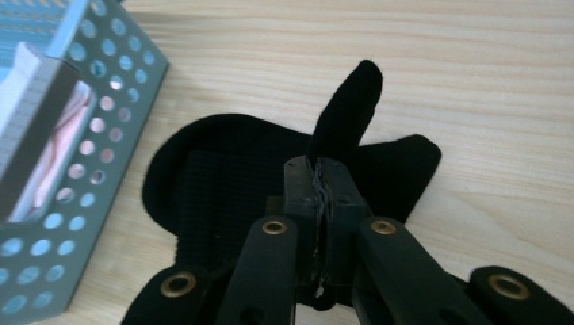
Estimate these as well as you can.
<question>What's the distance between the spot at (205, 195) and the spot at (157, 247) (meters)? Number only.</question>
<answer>0.050</answer>
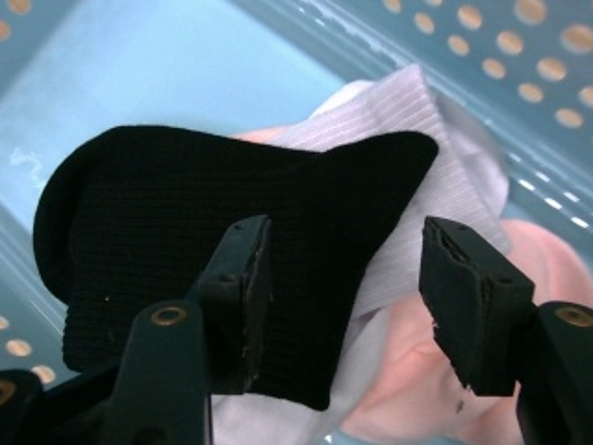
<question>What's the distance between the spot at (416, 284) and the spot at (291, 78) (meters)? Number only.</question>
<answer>0.102</answer>
